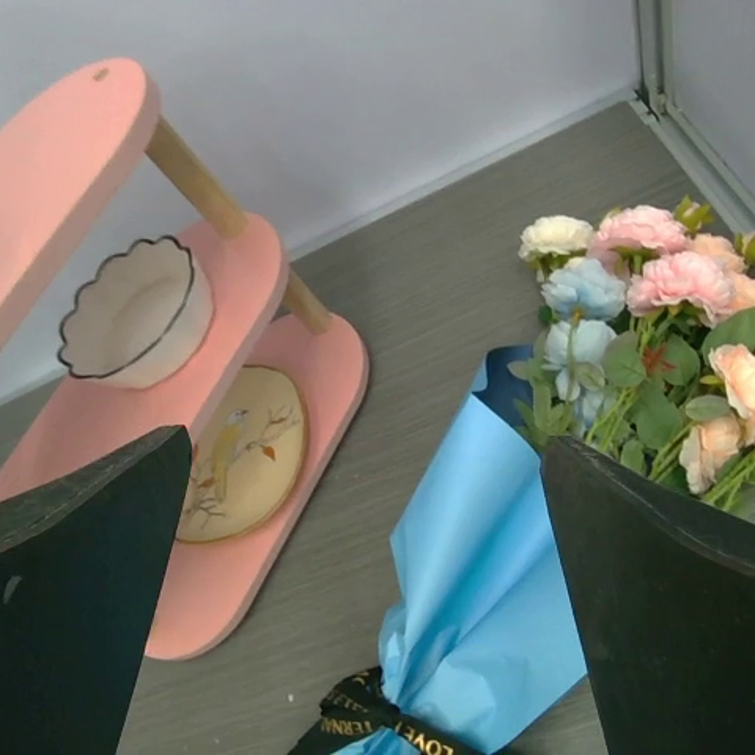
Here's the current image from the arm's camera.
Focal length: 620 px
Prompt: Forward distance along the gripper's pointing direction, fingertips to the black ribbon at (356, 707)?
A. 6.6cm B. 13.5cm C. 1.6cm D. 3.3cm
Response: C

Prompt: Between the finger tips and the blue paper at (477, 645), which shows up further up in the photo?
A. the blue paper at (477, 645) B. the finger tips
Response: B

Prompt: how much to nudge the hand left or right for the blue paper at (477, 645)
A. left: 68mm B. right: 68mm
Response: B

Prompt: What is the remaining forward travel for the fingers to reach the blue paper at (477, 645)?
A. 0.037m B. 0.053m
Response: A

